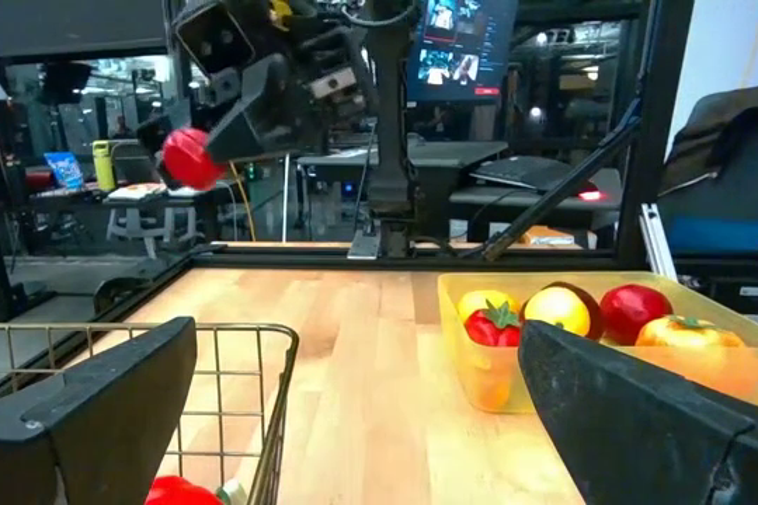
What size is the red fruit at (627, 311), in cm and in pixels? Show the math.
Actual size ≈ 5.3 cm
Endpoints: (607, 329), (654, 290)
Size in the image = sqrt((654 - 607)^2 + (329 - 290)^2) = 61 px
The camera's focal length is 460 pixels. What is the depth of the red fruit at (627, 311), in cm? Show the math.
Distance from the camera = focal length * actual size / size in the image = 460 * 5.3 / 61 = 40.0 cm
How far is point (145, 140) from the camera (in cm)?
35.0
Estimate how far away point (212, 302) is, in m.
0.659
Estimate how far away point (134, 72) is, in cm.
333.5
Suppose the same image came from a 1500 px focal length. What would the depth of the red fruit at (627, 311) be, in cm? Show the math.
Distance from the camera = focal length * actual size / size in the image = 1500 * 5.3 / 61 = 130.3 cm
